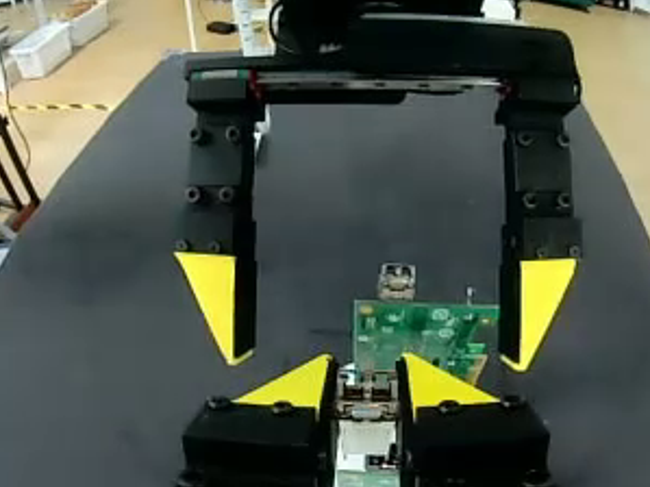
How much distance separates the camera from the spot at pixel 622,33 in inches? 104.1 inches.
How much distance separates the camera from the spot at pixel 181,381 in inches? 13.0 inches.
How much distance separates the camera from the spot at pixel 553,120 in inches? 5.2 inches.
